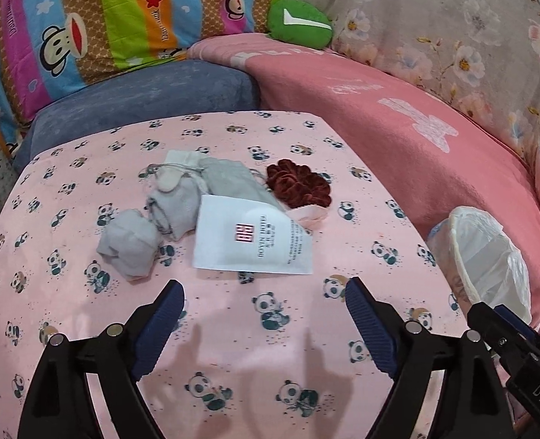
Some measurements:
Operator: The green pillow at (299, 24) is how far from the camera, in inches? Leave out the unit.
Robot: 33.3
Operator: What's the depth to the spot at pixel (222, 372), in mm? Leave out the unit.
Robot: 150
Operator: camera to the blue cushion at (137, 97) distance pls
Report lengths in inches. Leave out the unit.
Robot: 18.6
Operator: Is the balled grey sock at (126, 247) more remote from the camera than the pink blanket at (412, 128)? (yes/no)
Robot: No
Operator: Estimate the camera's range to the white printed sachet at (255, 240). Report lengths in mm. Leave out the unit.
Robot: 198
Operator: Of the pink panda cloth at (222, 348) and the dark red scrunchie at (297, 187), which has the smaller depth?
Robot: pink panda cloth
